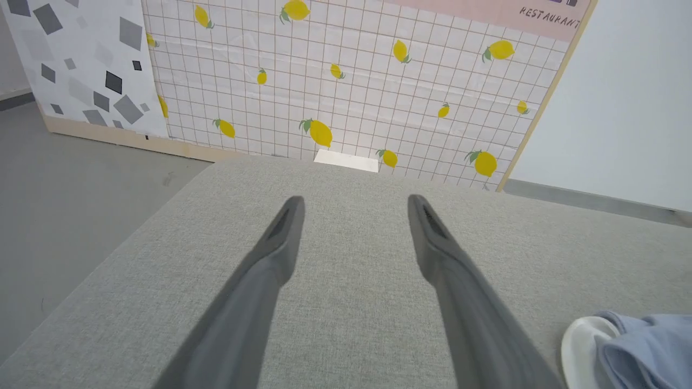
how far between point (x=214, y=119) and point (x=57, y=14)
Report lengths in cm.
53.5
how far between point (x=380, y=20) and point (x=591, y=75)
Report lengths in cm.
72.9
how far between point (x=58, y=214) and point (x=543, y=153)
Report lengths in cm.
155.6
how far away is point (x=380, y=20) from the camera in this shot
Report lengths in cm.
67.9
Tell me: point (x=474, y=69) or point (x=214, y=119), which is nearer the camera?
point (x=474, y=69)
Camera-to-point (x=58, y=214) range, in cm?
67.6
